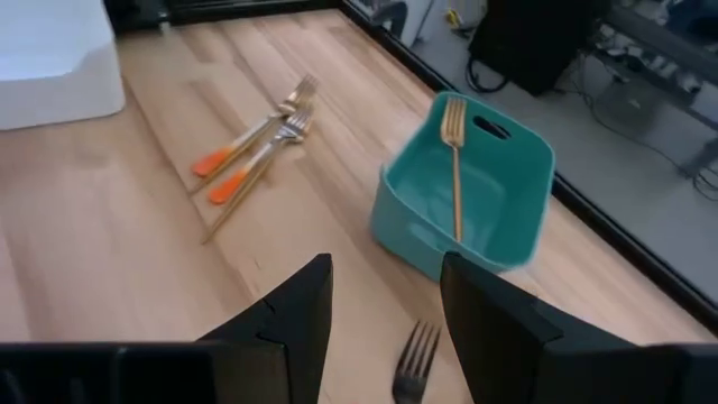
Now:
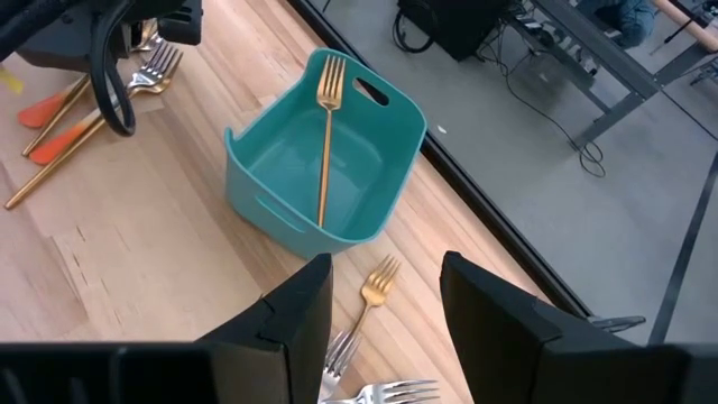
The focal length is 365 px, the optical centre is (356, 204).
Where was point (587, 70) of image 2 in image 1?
[687, 89]
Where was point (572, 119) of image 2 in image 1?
[677, 145]
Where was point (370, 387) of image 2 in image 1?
out of view
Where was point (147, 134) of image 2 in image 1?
[297, 178]
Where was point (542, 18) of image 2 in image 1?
[626, 42]
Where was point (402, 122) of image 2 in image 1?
[525, 154]
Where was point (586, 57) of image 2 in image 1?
[684, 76]
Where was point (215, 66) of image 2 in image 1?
[343, 117]
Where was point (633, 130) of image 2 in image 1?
out of view
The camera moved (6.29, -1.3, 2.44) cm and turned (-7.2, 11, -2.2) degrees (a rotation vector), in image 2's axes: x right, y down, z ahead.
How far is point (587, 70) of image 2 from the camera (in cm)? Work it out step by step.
In image 1: (687, 89)
Lens distortion: small
Corrected for the turn = (687, 89) rotated by (7.2, -11, 2.2) degrees = (592, 67)
Shift in x = 592 - 587 = 5 px, too small to triangulate
Depth ≈ 254.6 cm
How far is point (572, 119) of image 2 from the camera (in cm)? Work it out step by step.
In image 1: (677, 145)
Lens distortion: small
Corrected for the turn = (677, 145) rotated by (7.2, -11, 2.2) degrees = (578, 118)
Shift in x = 578 - 572 = 6 px, too small to triangulate
Depth ≈ 271.9 cm
